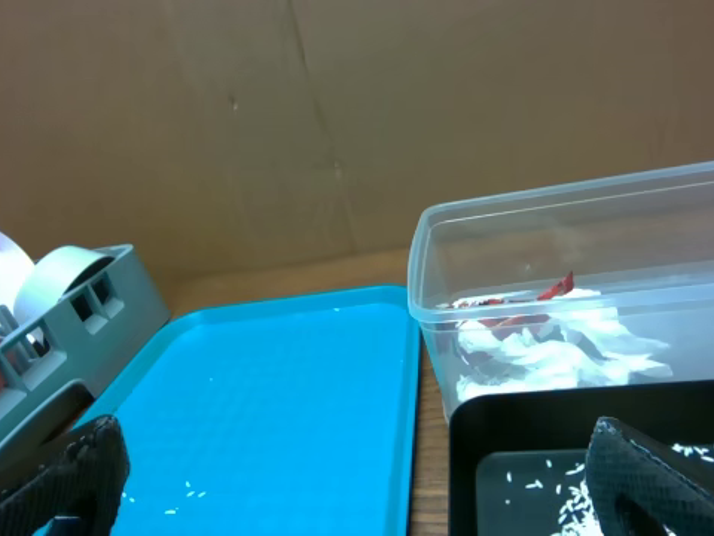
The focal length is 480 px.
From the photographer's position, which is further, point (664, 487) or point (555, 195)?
point (555, 195)

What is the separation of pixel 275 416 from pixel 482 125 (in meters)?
0.38

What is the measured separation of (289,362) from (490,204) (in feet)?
0.77

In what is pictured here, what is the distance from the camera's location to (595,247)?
43.6cm

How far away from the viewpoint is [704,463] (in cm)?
27.0

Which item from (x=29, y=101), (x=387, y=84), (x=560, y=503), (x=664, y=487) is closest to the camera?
(x=664, y=487)

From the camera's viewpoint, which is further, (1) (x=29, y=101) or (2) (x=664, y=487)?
(1) (x=29, y=101)

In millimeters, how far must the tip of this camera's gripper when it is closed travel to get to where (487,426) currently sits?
236

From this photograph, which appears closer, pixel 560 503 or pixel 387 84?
pixel 560 503

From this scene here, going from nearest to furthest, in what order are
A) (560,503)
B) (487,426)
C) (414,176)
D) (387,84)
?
(560,503) → (487,426) → (387,84) → (414,176)

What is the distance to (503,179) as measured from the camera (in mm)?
568

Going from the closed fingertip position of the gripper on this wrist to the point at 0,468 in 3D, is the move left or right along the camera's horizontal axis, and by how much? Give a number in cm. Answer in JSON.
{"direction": "left", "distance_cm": 28.7}

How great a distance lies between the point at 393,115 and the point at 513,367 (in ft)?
1.13

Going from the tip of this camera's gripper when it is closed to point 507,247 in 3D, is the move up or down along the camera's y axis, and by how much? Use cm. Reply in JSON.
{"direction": "up", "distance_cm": 5.3}

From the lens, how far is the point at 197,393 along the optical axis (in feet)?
1.46

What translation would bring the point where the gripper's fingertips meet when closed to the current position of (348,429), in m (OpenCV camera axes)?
(-0.005, 0.086, 0.266)

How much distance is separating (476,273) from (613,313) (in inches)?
7.69

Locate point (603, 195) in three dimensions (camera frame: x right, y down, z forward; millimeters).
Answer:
(211, -62, 412)

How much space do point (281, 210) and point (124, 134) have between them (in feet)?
0.75

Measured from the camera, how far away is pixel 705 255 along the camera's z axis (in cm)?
42.1

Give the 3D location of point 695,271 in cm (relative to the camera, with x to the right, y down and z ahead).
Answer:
(29.9, 0.3, 42.5)

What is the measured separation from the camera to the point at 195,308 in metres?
0.62

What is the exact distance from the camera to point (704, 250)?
420 mm

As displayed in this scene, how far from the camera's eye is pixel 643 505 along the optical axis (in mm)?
78

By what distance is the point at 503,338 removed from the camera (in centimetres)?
29.4

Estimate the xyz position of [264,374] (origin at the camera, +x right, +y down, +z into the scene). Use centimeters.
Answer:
(-8.6, 9.9, 44.9)

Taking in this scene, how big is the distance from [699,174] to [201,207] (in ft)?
1.84
